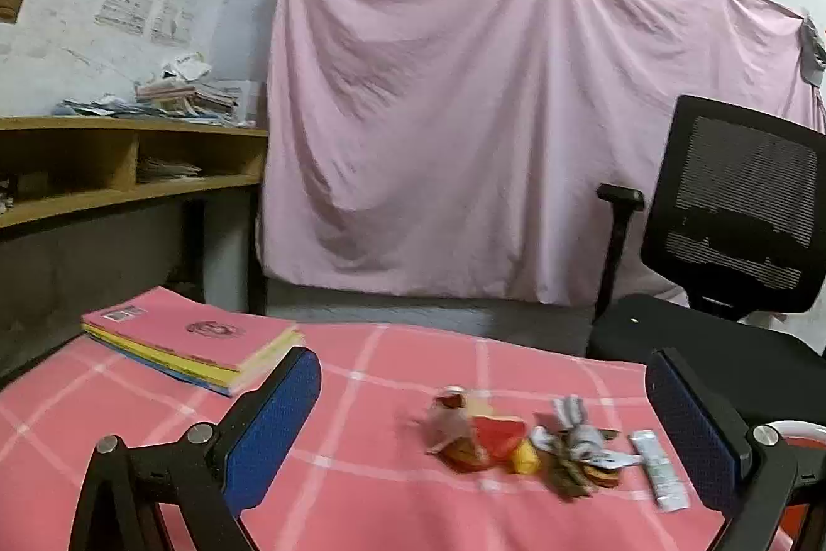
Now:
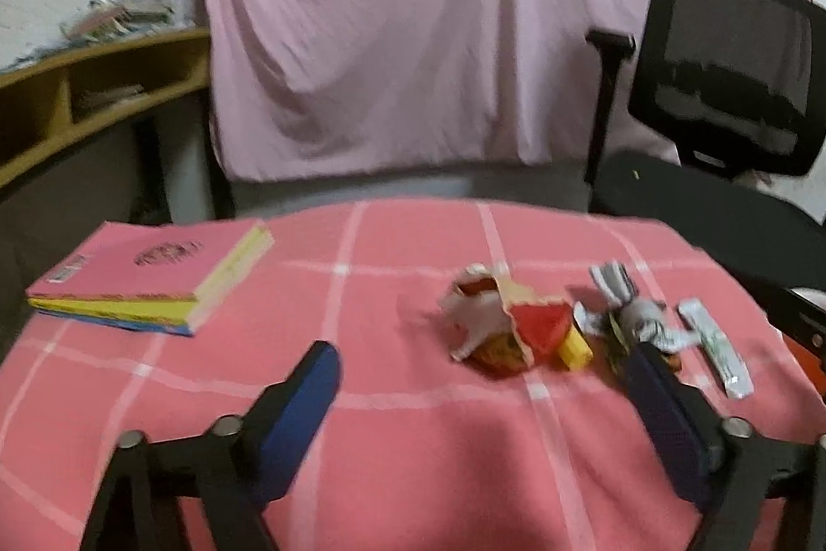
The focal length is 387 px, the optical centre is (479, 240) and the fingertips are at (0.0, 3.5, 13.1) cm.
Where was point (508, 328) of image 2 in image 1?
[469, 434]
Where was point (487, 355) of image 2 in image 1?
[455, 454]
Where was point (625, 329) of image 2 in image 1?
[567, 447]
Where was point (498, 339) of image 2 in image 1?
[463, 442]
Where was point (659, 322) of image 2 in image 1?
[597, 444]
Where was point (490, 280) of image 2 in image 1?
[459, 396]
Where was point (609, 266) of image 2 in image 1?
[568, 398]
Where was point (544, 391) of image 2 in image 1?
[494, 485]
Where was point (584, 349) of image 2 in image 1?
[531, 459]
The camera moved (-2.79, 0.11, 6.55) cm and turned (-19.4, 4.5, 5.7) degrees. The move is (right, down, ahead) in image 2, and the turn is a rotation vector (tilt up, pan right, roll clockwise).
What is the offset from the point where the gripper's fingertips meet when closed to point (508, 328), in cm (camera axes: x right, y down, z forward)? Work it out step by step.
Same point in image 1: (469, 434)
Lens distortion: significant, but it mostly cancels in the depth
Corrected for the turn = (469, 434) rotated by (19.4, -4.5, -5.7) degrees = (452, 291)
Disparity in x = 452 − 508 = -56 px
Pixels from centre = 452 − 479 = -27 px
Depth = (focal length × move right − pixels from centre × move ahead) / disparity = (387 × (-2.79) − (-27) × 6.55) / (-56) = (-1079.73 − (-176.85)) / (-56) = -902.88 / (-56) = 16.1 cm
Right of the camera = (x − centre x) × depth / focal length = (508 − 479) × 16.1 / 387 = 1.2 cm
Down from the camera = (y − centre y) × depth / focal length = (328 − 240) × 16.1 / 387 = 3.7 cm
Offset = (right, down, depth) − fingertips = (1.2, 3.7, 16.1) − (0.0, 3.5, 13.1) = (1.2, 0.2, 3.0) cm
Between the fingers? no
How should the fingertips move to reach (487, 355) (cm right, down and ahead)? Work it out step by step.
Same point in image 1: (455, 454)
Lens distortion: too large to triangulate
Estimated depth ≈ 18.0 cm
Right of the camera ≈ 0.4 cm
Down from the camera ≈ 5.5 cm
Offset = (right, down, depth) − fingertips = (0.4, 5.5, 18.0) − (0.0, 3.5, 13.1) = (0.4, 2.0, 4.9) cm
Between the fingers? no
